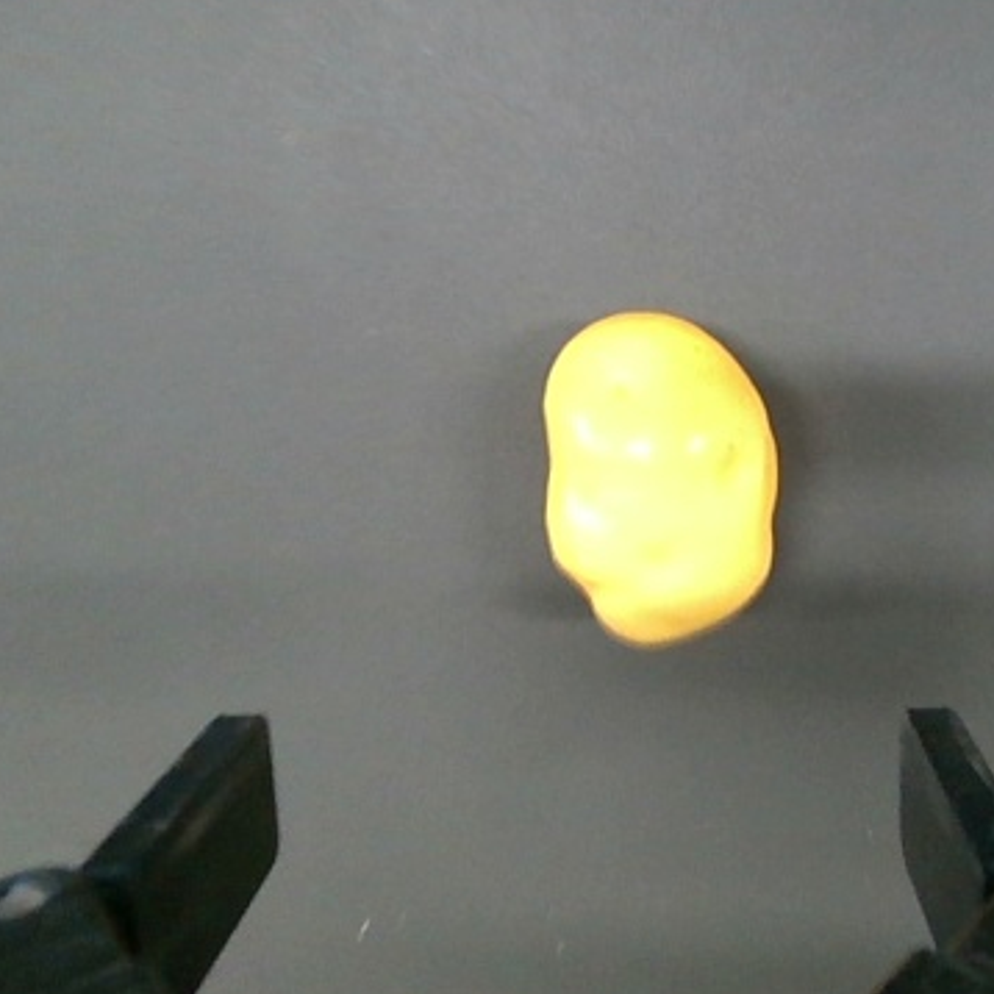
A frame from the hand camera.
How far from the camera would you say the potato @ 656,478 is, in mm? Roughly is fine.
About 277 mm.

Can I get the width of the potato @ 656,478, in mm? Roughly is fine.
About 63 mm.

Along its longest axis, how long is the potato @ 656,478, in mm? Roughly is fine.
About 91 mm.

